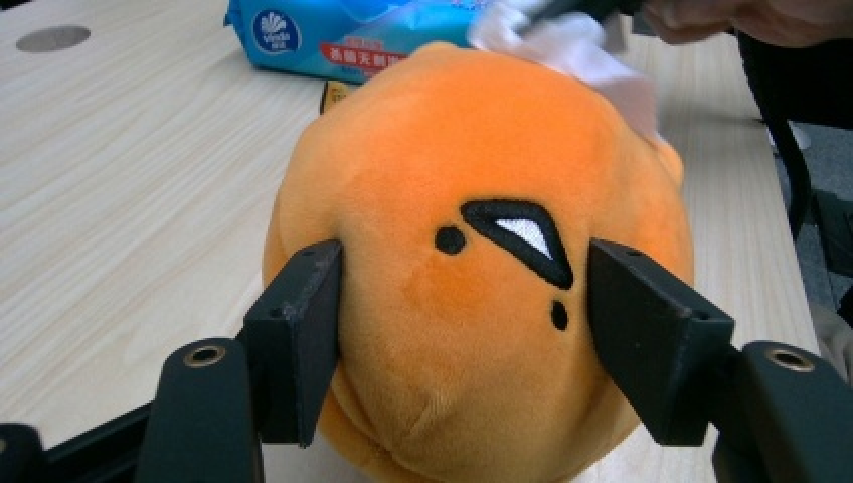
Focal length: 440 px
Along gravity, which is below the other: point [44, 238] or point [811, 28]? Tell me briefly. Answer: It's point [44, 238].
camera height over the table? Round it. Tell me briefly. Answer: The camera is at 16 cm.
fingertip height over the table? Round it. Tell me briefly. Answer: The tips are 7 cm up.
